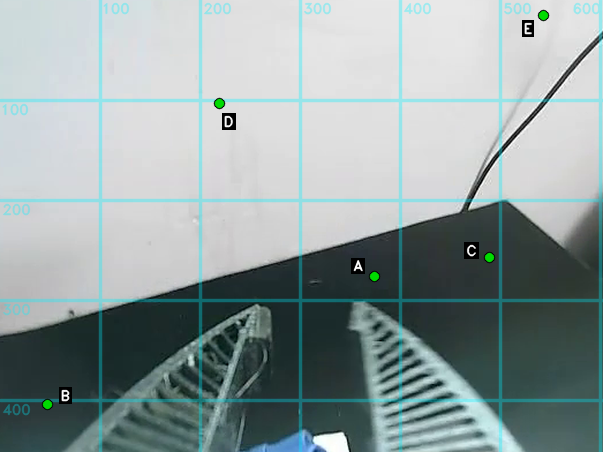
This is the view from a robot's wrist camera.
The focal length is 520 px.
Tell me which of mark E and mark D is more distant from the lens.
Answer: mark E
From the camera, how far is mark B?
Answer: 11.4 in
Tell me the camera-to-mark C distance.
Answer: 15.5 in
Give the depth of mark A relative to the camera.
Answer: 14.7 in
